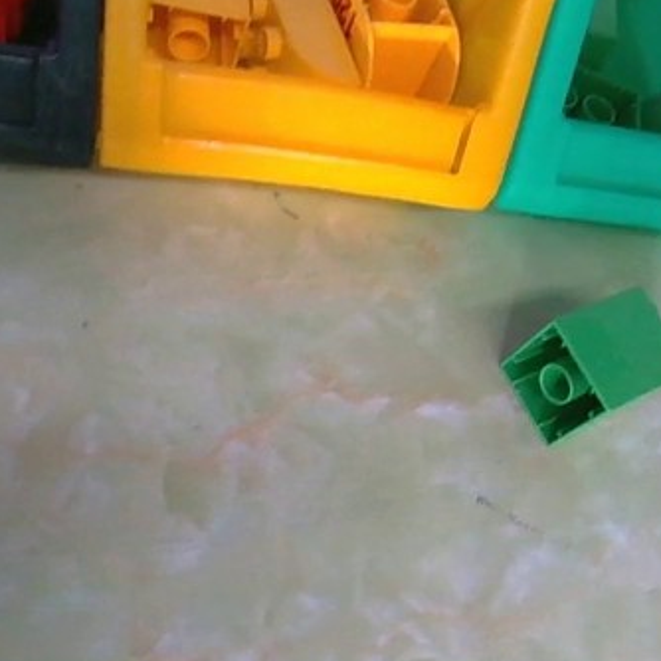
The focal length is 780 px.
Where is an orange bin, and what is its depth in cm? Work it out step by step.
Location: (341, 70)
Endpoints: (104, 66), (529, 80)
Apparent span = sqrt((529 - 104)^2 + (80 - 66)^2) = 425 px
Physical span ≈ 12.1 cm
Distance from the camera = focal length * physical span / apparent span = 780 * 12.1 / 425 = 22.2 cm
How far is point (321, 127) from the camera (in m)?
0.219
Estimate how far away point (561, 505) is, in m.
0.242
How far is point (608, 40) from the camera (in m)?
0.277
